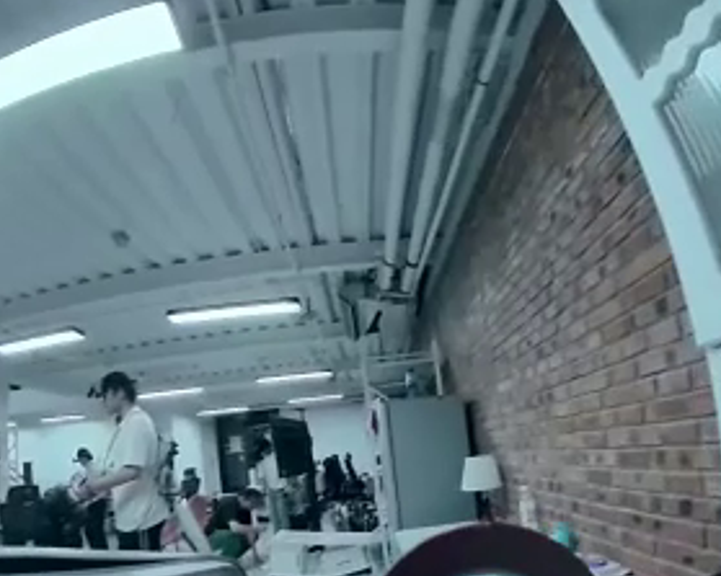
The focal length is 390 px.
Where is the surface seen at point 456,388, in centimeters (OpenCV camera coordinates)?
(69.0, 70.8, 269.4)

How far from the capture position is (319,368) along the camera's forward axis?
430.0 cm

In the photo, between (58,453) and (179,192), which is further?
(58,453)

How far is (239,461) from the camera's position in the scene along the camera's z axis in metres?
3.871

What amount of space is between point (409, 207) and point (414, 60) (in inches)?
49.84

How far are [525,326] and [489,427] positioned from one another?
0.773 m

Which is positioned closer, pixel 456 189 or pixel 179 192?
pixel 456 189

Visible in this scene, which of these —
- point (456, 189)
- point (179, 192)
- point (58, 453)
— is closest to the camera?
point (456, 189)

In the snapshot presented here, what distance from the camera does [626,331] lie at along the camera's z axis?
895 mm

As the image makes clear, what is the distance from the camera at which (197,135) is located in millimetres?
2150

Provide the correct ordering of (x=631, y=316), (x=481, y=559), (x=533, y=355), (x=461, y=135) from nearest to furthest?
(x=481, y=559)
(x=631, y=316)
(x=533, y=355)
(x=461, y=135)

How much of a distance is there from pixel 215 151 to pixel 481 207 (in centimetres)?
151.4

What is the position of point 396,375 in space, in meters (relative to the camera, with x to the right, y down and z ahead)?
(0.284, 0.689, 3.045)

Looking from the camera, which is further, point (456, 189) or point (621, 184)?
point (456, 189)

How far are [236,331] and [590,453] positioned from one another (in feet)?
12.390

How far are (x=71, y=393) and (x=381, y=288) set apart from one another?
381.5 cm

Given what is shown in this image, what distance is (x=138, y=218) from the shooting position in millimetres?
2701

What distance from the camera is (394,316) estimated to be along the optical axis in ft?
12.725

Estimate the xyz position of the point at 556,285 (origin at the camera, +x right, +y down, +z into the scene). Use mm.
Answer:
(675, -34, 1283)

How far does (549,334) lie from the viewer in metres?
1.330

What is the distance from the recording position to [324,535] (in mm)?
3285

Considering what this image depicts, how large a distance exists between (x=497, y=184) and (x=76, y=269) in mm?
3313

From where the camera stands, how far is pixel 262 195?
8.865 ft
